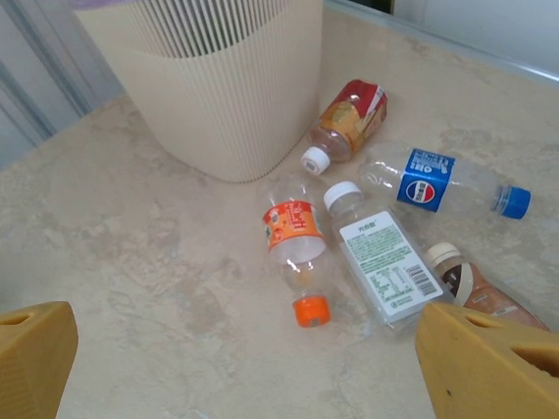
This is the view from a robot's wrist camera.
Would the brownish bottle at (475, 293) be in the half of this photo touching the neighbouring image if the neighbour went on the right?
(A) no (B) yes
(B)
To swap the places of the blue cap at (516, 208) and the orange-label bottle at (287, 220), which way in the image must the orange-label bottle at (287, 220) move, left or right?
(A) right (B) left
(A)
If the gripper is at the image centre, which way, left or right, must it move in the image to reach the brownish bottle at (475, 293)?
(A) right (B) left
(A)
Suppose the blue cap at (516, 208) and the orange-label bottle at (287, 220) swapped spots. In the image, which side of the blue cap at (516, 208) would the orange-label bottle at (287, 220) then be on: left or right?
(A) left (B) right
(B)
